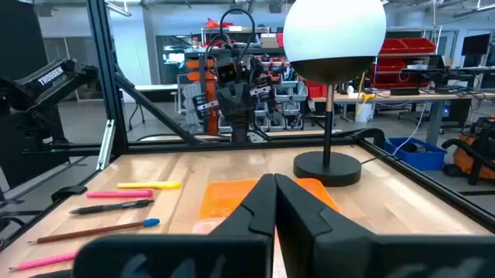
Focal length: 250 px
Before grasping the dark pen @ (138, 204), should you move the gripper right? Yes or no?
No.
Along the gripper frame's vertical axis, how far is the pink pen @ (66, 257) from where the gripper points?
Down by 21 centimetres.
What left-right and up-down translation of the end effector aligns it with the blue cap, leaving depth alone?
Left by 17 centimetres / down by 21 centimetres.
left/right distance from the fingertips to the pink pen @ (66, 257)
Left by 26 centimetres.
Determine if the end effector, advanced 20 centimetres along its pointing direction, would still be short of the dark pen @ (138, 204). Yes or no?
Yes.
Need depth of the pink pen @ (66, 257) from the camera.
34 centimetres.
In the direction the fingers point, how far is the blue cap ahead of the jaws?
24 centimetres.
